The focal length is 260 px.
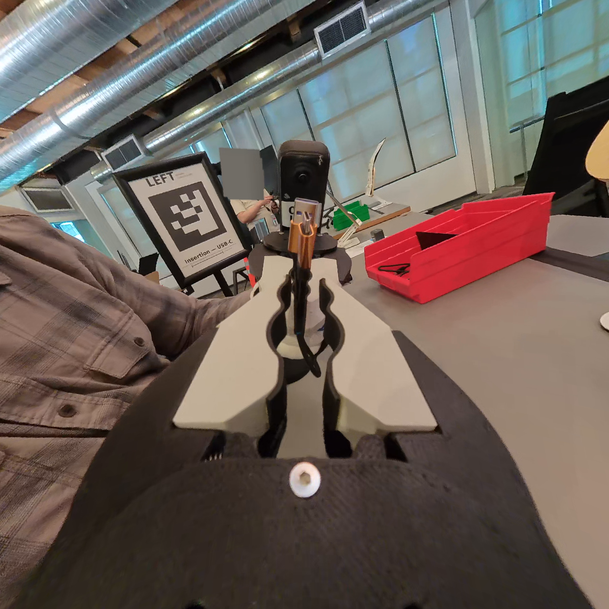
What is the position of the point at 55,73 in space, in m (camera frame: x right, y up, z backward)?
(-2.210, 2.049, -2.263)

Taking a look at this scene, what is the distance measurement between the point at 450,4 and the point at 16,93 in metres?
5.511

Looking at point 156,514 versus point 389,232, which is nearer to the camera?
point 156,514

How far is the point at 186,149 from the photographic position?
187.53 inches

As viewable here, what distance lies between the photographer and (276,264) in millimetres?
214

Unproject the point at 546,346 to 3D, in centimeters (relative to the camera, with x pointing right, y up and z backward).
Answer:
(27.6, -4.8, -29.2)

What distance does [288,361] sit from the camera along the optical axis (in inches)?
17.48

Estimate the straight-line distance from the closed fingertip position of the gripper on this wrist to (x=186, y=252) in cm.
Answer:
66.0

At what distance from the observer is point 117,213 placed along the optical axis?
494.2cm

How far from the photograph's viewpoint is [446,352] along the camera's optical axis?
344 mm

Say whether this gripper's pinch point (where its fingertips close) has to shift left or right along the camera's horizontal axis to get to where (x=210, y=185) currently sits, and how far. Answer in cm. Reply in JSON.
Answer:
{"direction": "left", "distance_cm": 27.1}

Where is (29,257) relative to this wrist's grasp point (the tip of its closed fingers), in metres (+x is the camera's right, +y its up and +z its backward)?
(-0.323, 0.040, -0.148)

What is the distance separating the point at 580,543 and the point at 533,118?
229.43 inches

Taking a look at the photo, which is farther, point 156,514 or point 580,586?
point 580,586

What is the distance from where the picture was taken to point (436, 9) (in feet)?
12.383

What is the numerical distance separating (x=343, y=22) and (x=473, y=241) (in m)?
4.580

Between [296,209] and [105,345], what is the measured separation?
29.5 centimetres

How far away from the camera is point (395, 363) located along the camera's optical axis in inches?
3.17

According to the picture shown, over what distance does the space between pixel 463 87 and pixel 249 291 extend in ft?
18.531

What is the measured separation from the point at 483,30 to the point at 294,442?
232.15 inches

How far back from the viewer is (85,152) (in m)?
4.385

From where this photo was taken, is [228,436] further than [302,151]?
No

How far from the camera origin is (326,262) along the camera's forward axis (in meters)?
0.223

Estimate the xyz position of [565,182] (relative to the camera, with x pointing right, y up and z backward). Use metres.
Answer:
(1.058, 0.494, -1.035)

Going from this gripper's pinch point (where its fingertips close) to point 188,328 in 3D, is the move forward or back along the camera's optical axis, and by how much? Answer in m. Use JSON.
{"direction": "forward", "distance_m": 0.319}

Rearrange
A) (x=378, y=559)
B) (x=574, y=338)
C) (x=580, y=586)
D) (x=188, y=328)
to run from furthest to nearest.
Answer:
(x=188, y=328), (x=574, y=338), (x=580, y=586), (x=378, y=559)

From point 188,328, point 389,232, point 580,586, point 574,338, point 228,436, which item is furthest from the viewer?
point 389,232
